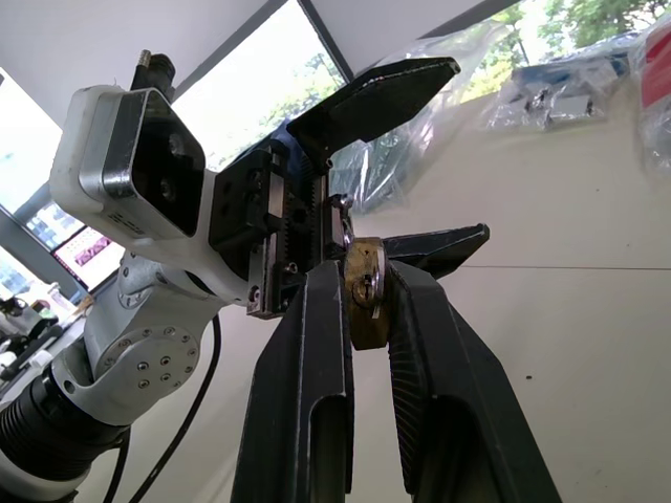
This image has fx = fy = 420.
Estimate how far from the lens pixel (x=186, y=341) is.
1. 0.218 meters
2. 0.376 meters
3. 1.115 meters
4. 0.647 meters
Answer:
1
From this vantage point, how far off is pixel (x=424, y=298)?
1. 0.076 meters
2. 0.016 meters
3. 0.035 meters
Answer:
1
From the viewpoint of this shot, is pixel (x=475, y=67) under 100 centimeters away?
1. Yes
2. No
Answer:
1
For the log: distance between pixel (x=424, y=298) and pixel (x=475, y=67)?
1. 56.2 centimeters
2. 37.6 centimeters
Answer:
1
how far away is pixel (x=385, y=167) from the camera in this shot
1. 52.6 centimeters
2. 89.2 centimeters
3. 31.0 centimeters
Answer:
1
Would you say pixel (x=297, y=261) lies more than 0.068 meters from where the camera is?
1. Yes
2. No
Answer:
1
